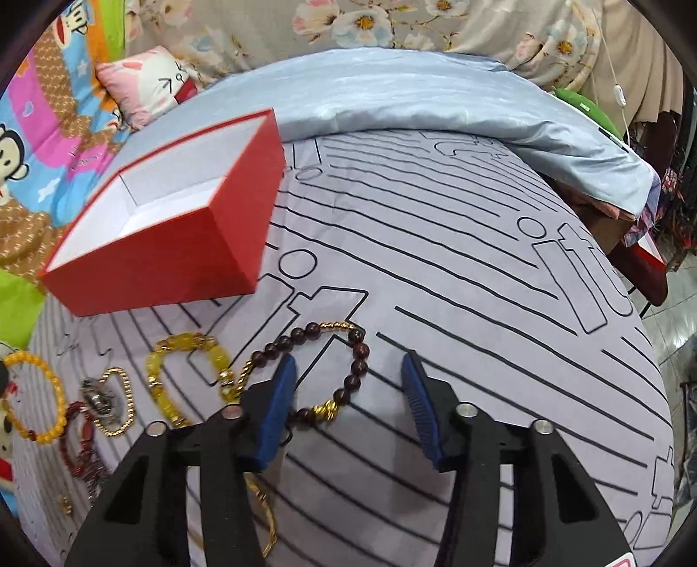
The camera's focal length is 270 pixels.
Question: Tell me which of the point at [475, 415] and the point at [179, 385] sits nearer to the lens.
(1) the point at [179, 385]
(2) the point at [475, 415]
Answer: (2) the point at [475, 415]

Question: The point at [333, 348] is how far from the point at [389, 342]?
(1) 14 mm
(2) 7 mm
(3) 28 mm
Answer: (3) 28 mm

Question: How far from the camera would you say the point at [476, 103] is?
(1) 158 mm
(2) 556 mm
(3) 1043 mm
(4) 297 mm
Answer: (4) 297 mm

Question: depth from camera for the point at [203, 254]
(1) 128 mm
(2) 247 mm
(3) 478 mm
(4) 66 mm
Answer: (1) 128 mm

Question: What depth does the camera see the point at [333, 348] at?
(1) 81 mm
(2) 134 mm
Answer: (2) 134 mm

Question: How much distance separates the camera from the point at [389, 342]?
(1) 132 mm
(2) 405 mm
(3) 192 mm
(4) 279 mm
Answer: (1) 132 mm

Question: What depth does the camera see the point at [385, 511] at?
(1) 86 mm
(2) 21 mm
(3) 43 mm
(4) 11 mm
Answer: (1) 86 mm

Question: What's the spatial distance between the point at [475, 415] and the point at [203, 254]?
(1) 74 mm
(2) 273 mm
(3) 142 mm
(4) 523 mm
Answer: (3) 142 mm

